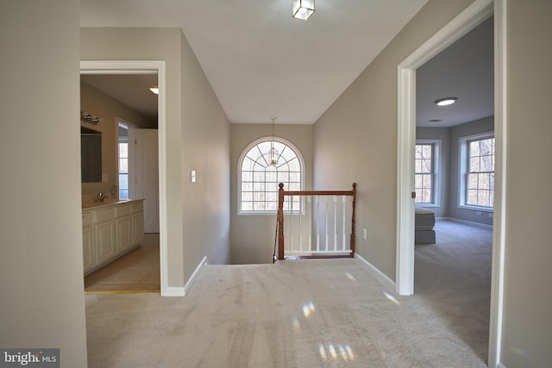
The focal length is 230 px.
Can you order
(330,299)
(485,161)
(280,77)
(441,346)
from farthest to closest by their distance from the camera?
(485,161), (280,77), (330,299), (441,346)

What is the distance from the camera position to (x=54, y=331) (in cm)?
94

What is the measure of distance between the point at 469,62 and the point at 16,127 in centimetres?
404

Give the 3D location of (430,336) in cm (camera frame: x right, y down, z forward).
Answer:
(107, 106, 159)

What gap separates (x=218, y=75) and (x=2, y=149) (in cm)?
268

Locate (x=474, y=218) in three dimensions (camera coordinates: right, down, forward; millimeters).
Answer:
(4942, 858, 5727)

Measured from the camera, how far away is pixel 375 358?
4.56 ft

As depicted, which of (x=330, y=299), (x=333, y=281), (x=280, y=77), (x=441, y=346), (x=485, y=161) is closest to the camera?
(x=441, y=346)

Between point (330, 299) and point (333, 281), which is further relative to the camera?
point (333, 281)

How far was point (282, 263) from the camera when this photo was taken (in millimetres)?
3016

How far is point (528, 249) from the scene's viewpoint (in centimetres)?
115

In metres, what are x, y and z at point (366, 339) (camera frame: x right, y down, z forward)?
(0.61, 1.05, 1.56)

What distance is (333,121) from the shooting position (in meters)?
4.22

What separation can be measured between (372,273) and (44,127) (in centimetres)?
292

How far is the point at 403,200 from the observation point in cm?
212

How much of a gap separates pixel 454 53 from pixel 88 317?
14.4ft

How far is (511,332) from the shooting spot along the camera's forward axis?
4.02 ft

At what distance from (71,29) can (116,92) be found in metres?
3.29

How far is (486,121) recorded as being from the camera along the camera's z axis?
214 inches

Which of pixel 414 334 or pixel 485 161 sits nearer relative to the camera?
pixel 414 334

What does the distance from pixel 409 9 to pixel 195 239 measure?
291 centimetres

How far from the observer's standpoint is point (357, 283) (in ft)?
7.94
